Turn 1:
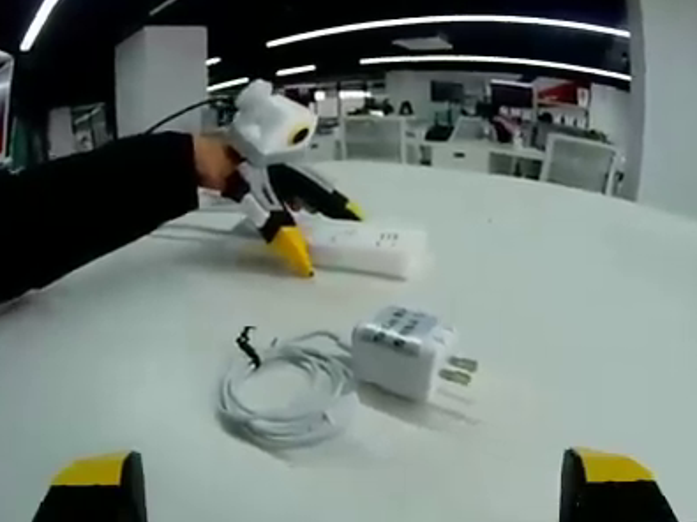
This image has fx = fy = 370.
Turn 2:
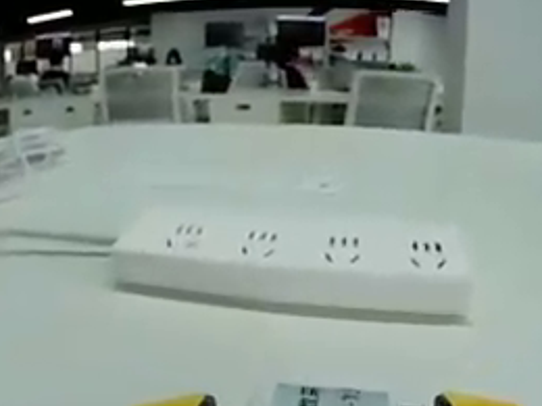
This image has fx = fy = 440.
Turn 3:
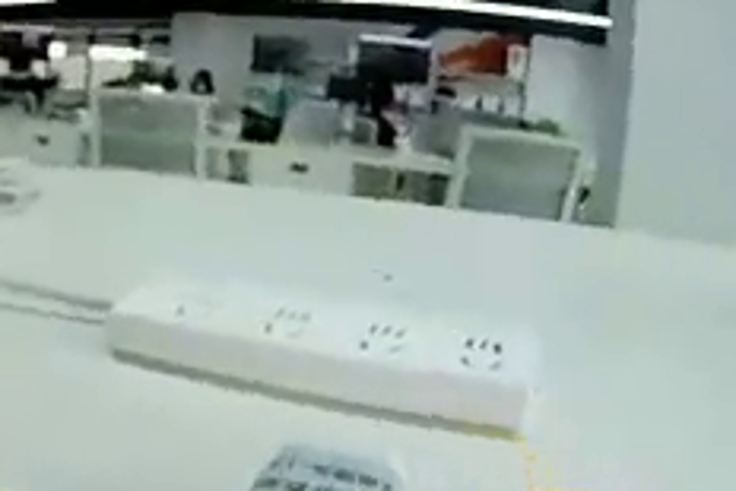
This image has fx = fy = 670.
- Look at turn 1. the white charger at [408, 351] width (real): 0.05 meters
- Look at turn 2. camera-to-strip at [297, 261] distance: 0.23 meters
